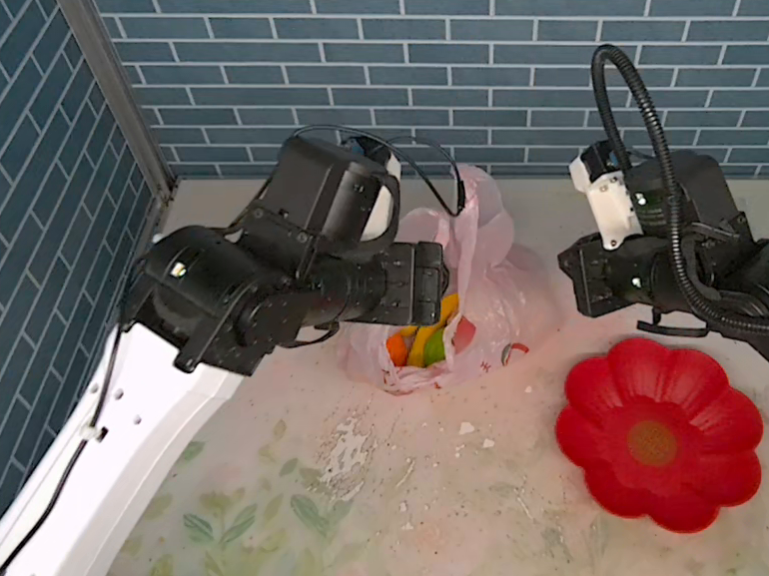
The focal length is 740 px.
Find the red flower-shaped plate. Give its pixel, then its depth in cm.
(660, 434), 94.7 cm
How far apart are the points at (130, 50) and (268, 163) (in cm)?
27.2
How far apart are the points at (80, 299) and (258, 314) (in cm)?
76.2
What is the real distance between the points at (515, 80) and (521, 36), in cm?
7.7
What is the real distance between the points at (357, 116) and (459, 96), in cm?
16.9
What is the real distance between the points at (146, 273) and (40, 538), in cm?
14.7
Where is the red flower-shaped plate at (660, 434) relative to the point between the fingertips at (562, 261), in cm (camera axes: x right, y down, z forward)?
14.8, 22.8, 21.2
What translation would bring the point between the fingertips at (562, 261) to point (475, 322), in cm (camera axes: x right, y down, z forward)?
-8.9, 7.8, 15.5
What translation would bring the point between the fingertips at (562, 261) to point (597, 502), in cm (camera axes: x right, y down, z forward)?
5.1, 27.9, 10.6
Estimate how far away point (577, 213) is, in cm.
120.0
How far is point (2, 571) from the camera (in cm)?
38.1
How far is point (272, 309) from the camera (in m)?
0.421
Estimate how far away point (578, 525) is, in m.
0.874
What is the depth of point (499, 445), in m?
0.940
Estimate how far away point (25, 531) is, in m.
0.385
